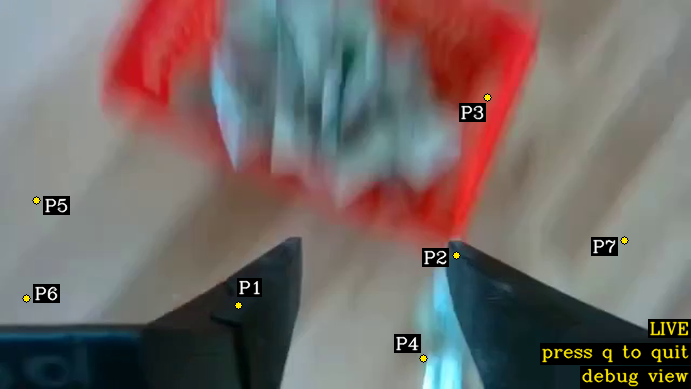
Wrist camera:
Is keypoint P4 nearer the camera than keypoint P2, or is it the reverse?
keypoint P2

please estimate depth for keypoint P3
169 millimeters

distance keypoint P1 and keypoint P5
161 millimeters

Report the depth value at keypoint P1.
65 millimeters

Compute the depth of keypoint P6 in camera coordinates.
163 millimeters

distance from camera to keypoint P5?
163 millimeters

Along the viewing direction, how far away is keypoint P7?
257 millimeters

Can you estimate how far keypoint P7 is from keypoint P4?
177 millimeters

